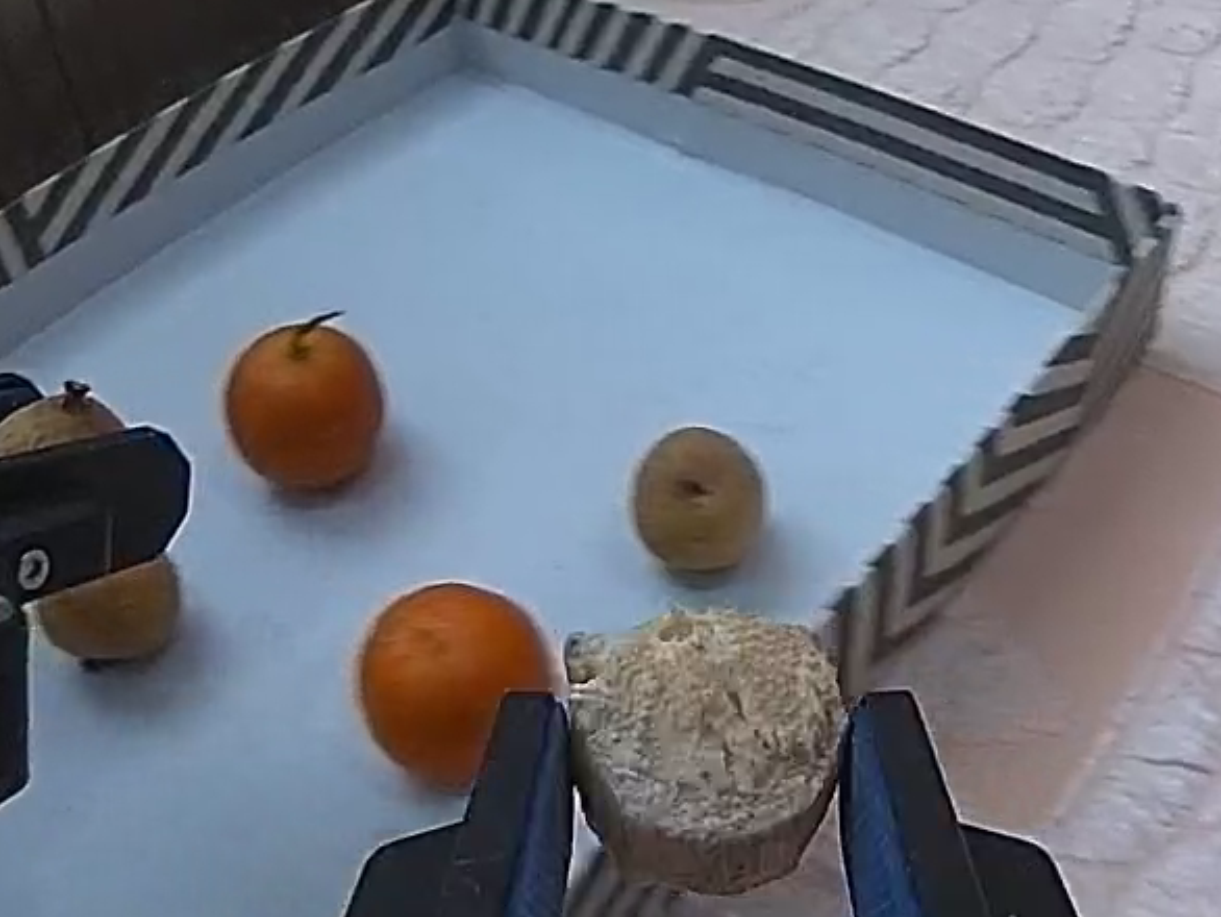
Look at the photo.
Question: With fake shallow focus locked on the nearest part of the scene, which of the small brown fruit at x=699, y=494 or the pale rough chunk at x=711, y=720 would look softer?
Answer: the small brown fruit

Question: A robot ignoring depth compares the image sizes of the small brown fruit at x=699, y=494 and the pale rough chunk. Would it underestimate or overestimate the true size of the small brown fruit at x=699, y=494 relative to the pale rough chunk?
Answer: underestimate

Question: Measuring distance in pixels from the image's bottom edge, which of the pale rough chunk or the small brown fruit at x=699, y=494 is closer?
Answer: the pale rough chunk

